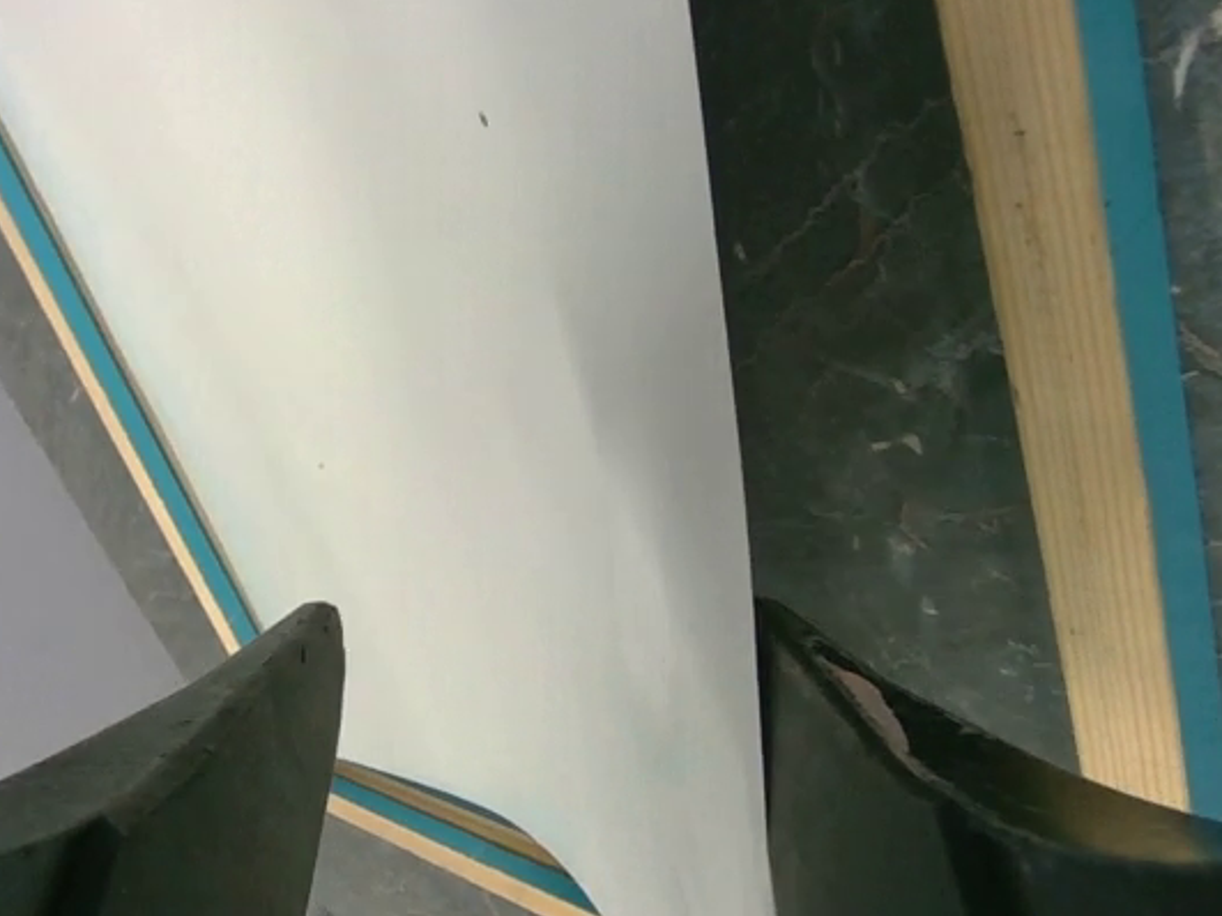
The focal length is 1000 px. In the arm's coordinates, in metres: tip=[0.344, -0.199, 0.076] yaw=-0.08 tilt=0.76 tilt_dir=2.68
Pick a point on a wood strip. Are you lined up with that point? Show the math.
Wood strip: at (1006, 12)
Where the gripper would land, going straight down: (756, 453)
Error right in the picture ≈ 0.029 m
Error up in the picture ≈ 0.080 m
Picture right, in the arm's axes = (cos(yaw), sin(yaw)) = (cos(-0.08), sin(-0.08)) = (0.997, -0.080)
Picture up, in the arm's axes = (-sin(yaw), cos(yaw)) = (0.080, 0.997)
Move = error right · picture right + error up · picture up = 0.029 · (0.997, -0.080) + 0.080 · (0.080, 0.997) = (0.035, 0.077) m
Goal = tip + move = (0.344, -0.199) + (0.035, 0.077) = (0.379, -0.122) m
Length of the move = √(0.035² + 0.077²) = 0.085 m
Lined up (within 0.02 m)? 0.085 ≥ 0.02, so no
